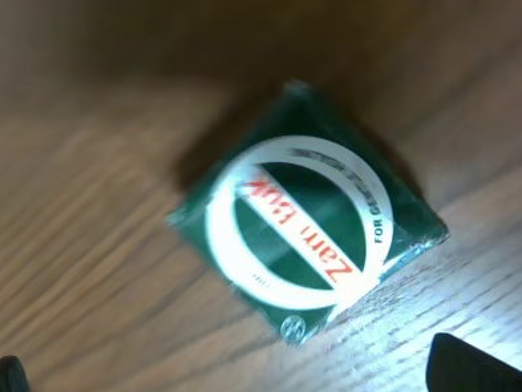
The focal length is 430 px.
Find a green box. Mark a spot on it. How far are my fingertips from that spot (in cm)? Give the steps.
Where the fingertips would meet: at (213, 385), depth ≈ 9.5 cm
Green box: at (302, 217), depth ≈ 13.0 cm
Ahead = object depth - fingertip depth = 13.0 - 9.5 = 3.5 cm
Right of the fingertips ≈ 2.7 cm
Down from the fingertips ≈ -3.8 cm
Total distance = √(ahead² + right² + down²) = √(3.5² + 2.7² + (-3.8)²) = 5.8 cm
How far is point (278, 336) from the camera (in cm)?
17.3
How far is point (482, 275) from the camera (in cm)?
14.7
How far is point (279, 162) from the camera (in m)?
0.128
